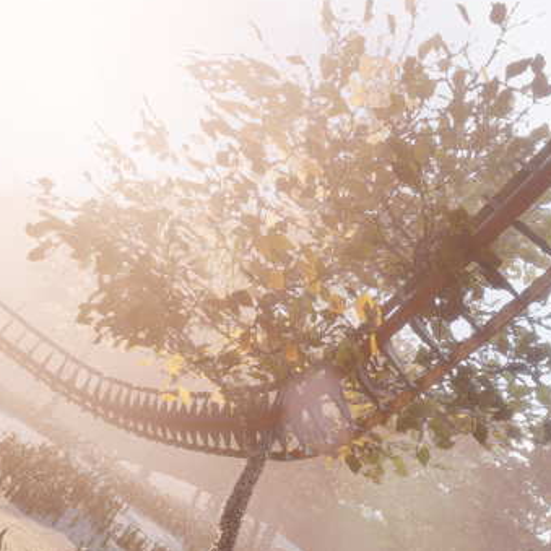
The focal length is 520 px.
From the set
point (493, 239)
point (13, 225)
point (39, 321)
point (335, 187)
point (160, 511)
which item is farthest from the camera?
point (13, 225)

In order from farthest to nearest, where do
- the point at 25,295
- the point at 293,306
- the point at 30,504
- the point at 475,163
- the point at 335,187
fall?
the point at 25,295 > the point at 30,504 > the point at 475,163 > the point at 335,187 > the point at 293,306

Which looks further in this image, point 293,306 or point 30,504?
point 30,504

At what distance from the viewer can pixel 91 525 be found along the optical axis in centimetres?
2182

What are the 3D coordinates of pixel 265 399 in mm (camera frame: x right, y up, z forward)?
(-309, -3752, 15190)

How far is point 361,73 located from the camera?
17.2m

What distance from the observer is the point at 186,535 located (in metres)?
38.5

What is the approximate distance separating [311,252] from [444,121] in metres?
7.38

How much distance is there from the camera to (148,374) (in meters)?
59.8

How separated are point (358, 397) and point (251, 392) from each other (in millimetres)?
3515

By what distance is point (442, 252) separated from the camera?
1006 centimetres

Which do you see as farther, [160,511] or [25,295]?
[25,295]

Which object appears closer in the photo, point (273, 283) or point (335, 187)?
point (273, 283)

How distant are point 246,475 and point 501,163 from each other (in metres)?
11.2

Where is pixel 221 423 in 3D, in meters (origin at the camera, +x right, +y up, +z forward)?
(-1.75, -4.85, 16.35)

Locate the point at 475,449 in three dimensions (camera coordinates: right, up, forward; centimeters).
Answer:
(2948, -2609, 7559)

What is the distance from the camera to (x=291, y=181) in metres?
12.2

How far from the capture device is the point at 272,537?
62472 millimetres

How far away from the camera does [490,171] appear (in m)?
15.3

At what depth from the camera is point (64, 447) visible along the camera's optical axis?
127ft

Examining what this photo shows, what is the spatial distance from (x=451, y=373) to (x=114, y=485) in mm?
33736

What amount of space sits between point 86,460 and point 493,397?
3408 cm

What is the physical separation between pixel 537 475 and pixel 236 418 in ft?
181
